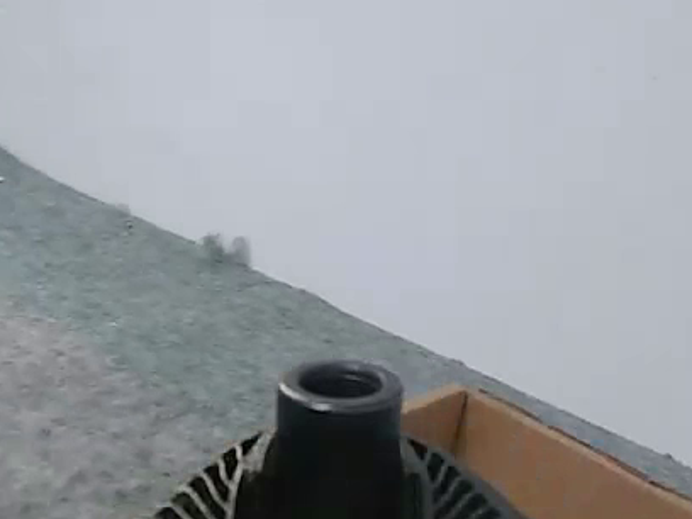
Q: nearer the camera? the spot at 60,124 or the spot at 14,450
Reply in plain English.
A: Looks like the spot at 14,450.
Q: Compared with the spot at 182,468, is the spot at 119,228 closer to the camera?
A: No.
Q: Check: the spot at 7,397 nearer than 20 centimeters to camera?
A: No.
Q: Estimate the distance from the camera to the spot at 299,138. (in cm) No need to be exact. Reply in plain English.
A: Looks like 52 centimeters.
Q: Is the spot at 200,429 more than 20 centimeters from where the picture was taken?
A: Yes.
Q: Can you estimate how far the spot at 200,429 is from the spot at 60,124? (in cm) No need to be exact. Reply in plain English.
A: Approximately 40 centimeters.
